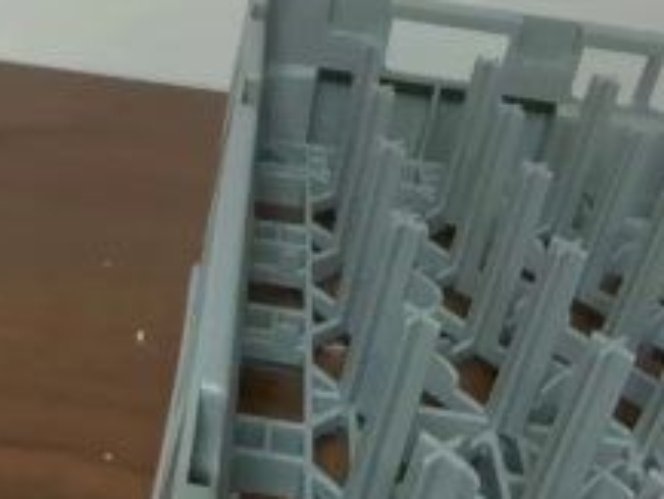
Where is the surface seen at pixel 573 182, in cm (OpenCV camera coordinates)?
(11.6, -3.4, 51.5)

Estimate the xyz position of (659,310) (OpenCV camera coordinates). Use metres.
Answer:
(0.135, 0.025, 0.448)

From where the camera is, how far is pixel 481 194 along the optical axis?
1.628ft

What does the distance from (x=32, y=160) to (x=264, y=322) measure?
0.590 feet

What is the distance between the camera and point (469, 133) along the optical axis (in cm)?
51.3

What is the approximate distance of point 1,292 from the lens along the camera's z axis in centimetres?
39.8

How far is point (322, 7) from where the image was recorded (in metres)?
0.492

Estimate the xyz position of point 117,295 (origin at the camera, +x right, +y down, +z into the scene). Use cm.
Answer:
(-9.1, 1.9, 41.2)

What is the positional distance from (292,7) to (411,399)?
0.827 ft

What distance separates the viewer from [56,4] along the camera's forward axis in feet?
1.887

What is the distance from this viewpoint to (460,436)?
0.359 meters

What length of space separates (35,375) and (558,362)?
20.1 cm

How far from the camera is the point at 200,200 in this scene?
49.1cm

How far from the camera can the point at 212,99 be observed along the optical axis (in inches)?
23.58

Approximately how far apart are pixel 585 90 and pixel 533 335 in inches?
7.60

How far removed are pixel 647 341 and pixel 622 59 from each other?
0.173 meters

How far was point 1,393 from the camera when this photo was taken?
1.139 ft
